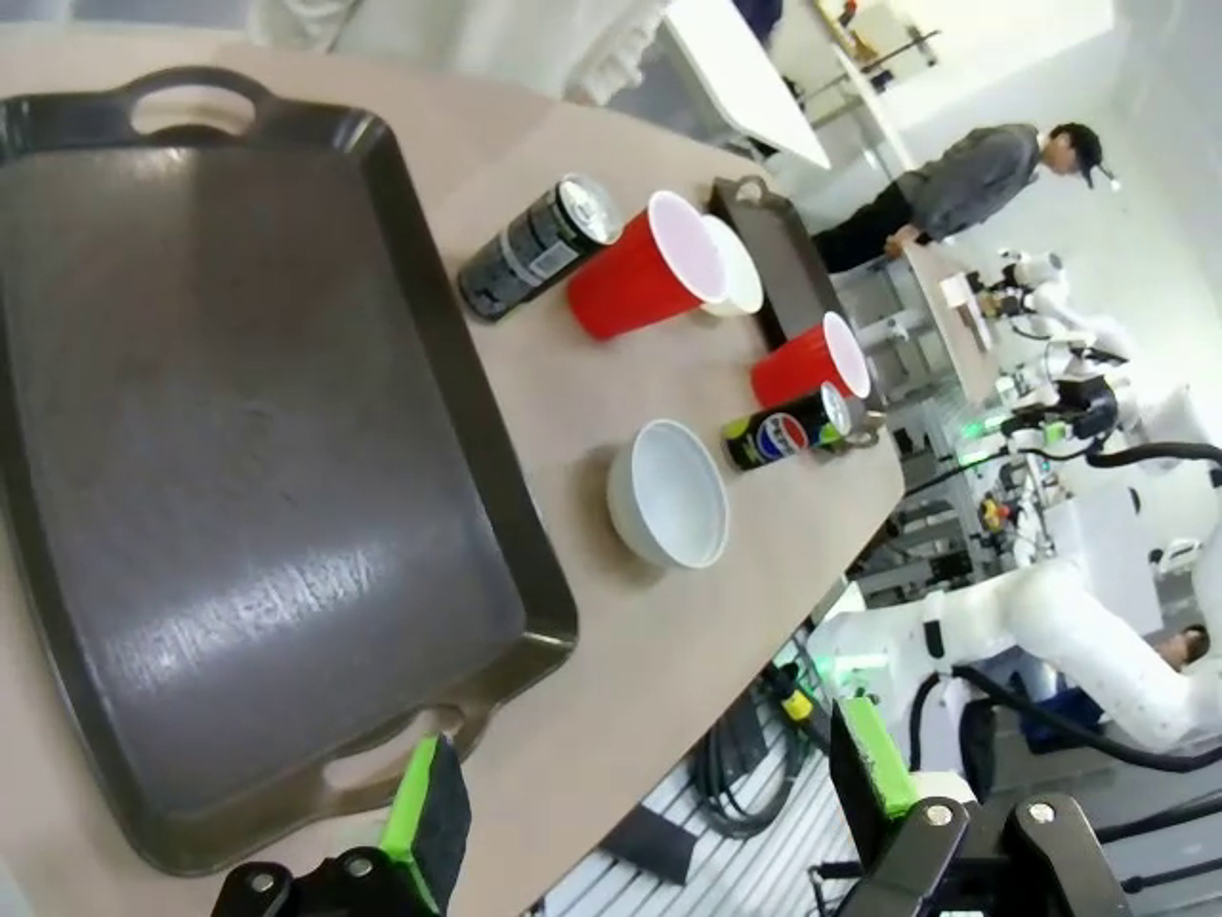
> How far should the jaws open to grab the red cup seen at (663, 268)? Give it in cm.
Just about 8.1 centimeters.
